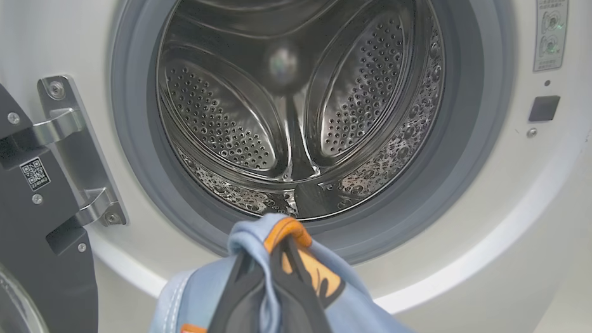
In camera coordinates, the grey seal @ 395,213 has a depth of 330 mm.
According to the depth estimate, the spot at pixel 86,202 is 236 mm from the camera.
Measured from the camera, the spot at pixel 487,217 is 317 mm away.
